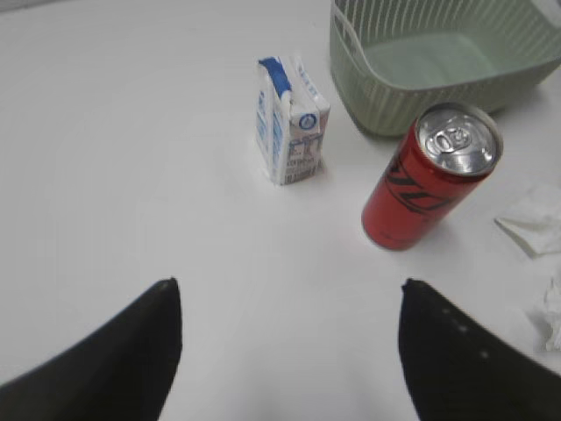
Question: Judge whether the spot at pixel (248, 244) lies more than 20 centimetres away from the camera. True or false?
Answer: True.

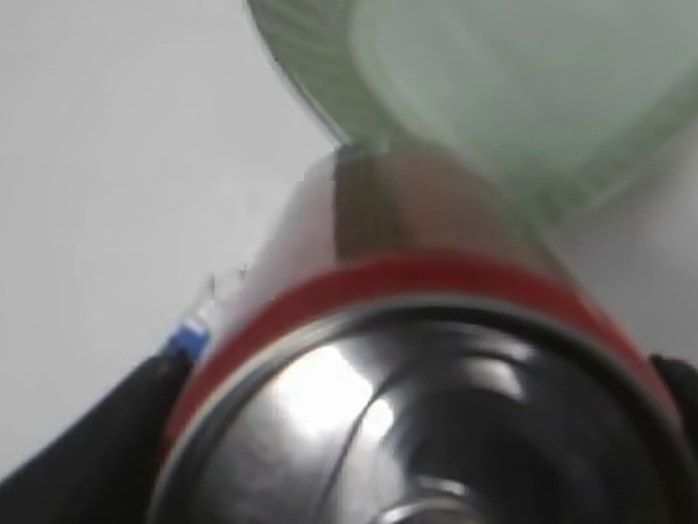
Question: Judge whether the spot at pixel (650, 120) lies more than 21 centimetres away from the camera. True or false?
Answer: True.

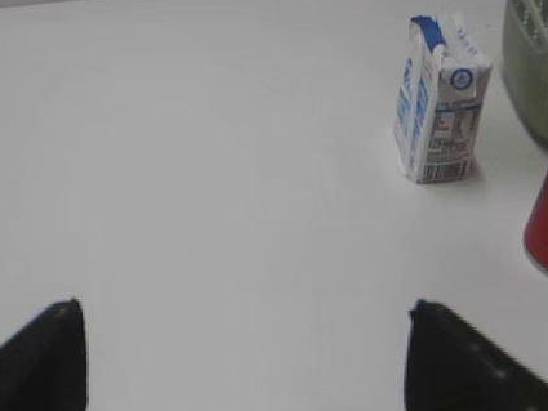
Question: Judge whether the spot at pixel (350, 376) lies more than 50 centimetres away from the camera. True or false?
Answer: False.

